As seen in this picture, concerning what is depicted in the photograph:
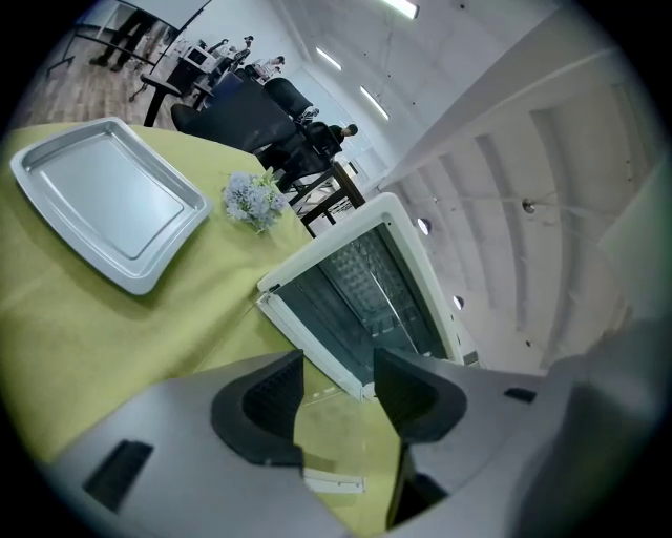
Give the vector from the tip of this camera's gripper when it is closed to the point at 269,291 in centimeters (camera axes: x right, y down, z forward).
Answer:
(-12.9, -1.7, 15.5)

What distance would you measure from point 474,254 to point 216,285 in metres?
5.81

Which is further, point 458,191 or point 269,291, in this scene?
point 458,191

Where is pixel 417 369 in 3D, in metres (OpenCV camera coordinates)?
(0.034, 0.042, 0.058)

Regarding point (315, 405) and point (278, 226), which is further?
point (278, 226)

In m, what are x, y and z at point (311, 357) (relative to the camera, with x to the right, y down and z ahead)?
(-0.051, 0.166, 0.279)

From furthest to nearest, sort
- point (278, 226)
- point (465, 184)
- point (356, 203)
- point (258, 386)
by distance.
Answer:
point (465, 184) > point (356, 203) > point (278, 226) > point (258, 386)

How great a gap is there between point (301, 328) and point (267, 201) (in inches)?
11.44

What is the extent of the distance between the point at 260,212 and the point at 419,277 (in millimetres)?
354

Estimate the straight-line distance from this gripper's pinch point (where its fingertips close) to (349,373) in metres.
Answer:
0.30

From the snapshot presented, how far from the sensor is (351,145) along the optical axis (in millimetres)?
4219

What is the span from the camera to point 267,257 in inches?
13.81

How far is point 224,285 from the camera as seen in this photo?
0.23 meters

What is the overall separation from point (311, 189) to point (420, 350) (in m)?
1.06

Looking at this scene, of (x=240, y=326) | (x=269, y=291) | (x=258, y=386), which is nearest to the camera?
(x=258, y=386)

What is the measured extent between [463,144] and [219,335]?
4348 mm

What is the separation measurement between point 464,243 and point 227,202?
5768 mm

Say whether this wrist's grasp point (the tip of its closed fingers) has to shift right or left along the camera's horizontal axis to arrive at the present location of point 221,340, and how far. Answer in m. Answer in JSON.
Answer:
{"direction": "left", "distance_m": 0.169}

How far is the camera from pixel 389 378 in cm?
7.4

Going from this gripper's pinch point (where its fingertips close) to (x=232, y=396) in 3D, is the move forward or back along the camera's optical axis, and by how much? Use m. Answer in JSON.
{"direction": "back", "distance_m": 0.072}

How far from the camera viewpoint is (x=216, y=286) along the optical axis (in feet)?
0.70

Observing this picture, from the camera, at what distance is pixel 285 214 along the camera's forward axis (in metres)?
0.53

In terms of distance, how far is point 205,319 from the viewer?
174 millimetres

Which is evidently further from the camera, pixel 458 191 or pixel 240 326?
pixel 458 191

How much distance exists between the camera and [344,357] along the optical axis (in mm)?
368

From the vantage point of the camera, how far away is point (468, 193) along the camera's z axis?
9.790 ft

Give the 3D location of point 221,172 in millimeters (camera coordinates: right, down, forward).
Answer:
(-310, -261, 324)
